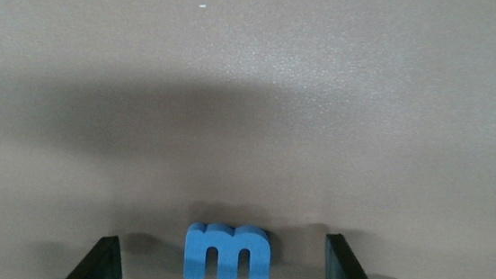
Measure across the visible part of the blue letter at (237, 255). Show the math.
Actual size ≈ 3.5 cm
Edge pixels: (184, 253), (271, 257)
Size in pixels = √((271 − 184)² + (257 − 253)²) = 87 px
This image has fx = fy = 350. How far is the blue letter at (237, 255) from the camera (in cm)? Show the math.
Distance = focal length × actual size ÷ size in pixels = 350 × 3.5 ÷ 87 = 14.1 cm
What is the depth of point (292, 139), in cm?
14.8
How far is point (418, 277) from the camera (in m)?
0.153
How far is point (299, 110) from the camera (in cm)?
14.8
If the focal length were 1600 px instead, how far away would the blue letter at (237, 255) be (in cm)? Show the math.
Distance = focal length × actual size ÷ size in pixels = 1600 × 3.5 ÷ 87 = 64.4 cm
